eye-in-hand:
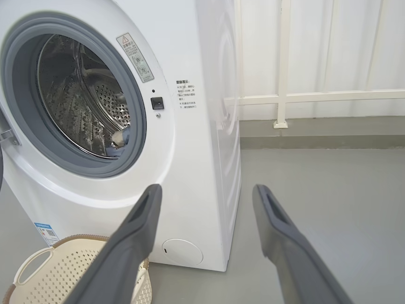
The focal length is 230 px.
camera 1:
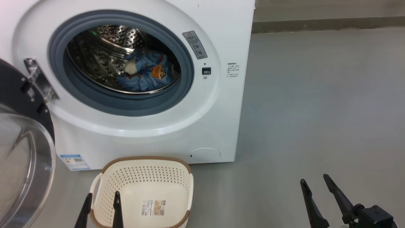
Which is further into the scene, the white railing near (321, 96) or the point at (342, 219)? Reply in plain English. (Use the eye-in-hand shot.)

Seen from the camera, of the white railing near (321, 96) and the point at (342, 219) the further one is the white railing near (321, 96).

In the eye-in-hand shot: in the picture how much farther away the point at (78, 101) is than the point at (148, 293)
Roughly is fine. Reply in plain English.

Relative to the point at (148, 293), the point at (78, 101) is further back by 11 inches.

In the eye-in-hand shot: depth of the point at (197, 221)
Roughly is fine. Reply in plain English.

Seen from the camera, the point at (197, 221) lies at a depth of 20 inches.

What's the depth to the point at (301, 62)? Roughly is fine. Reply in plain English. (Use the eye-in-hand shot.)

From where the picture was taken, the point at (301, 62) is about 43 inches away.

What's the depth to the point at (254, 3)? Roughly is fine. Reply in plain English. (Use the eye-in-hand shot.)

The camera depth at the point at (254, 3) is 39 inches.

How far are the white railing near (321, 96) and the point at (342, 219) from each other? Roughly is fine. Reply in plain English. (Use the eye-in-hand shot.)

Straight-line distance, the white railing near (321, 96) to the point at (342, 219): 25 inches.

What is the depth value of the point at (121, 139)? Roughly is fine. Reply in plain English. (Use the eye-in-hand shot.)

The distance between the camera and the point at (121, 139) comes out to 27 inches.

